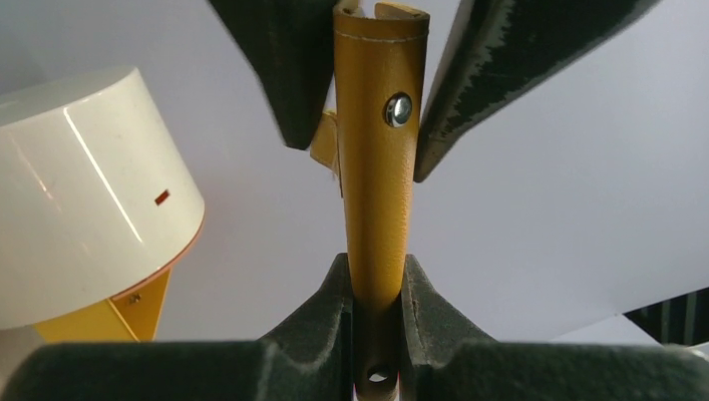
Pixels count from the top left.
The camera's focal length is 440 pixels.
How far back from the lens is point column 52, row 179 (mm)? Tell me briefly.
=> Looks like 361mm.
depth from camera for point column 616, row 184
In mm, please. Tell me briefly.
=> 768mm or so.
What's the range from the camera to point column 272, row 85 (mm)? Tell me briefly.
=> About 96mm from the camera.
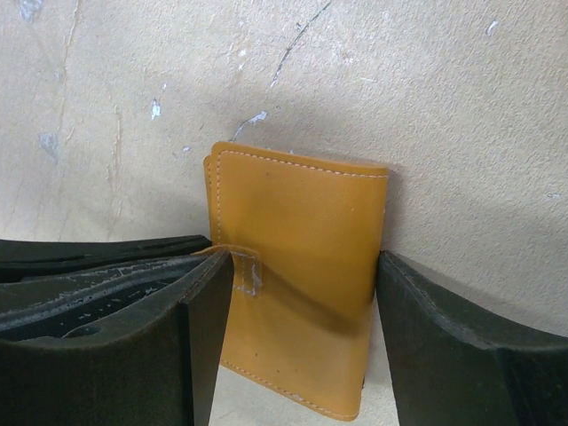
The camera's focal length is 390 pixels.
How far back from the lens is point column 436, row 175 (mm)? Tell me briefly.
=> Looks like 131mm.
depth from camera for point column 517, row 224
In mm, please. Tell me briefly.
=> 123mm or so.
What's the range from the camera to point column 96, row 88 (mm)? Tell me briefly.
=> About 193mm from the camera.
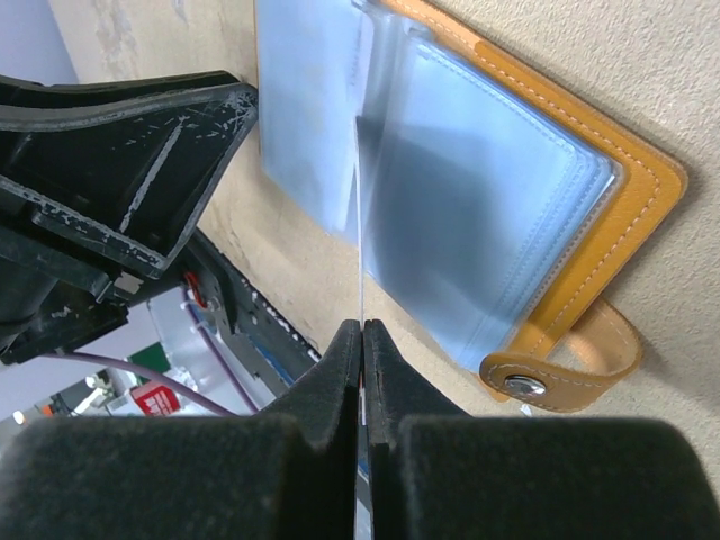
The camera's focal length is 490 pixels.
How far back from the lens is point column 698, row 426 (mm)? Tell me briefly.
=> Looks like 119mm.
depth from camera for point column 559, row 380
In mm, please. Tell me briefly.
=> 114mm or so.
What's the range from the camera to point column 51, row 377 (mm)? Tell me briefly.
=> About 953mm from the camera.
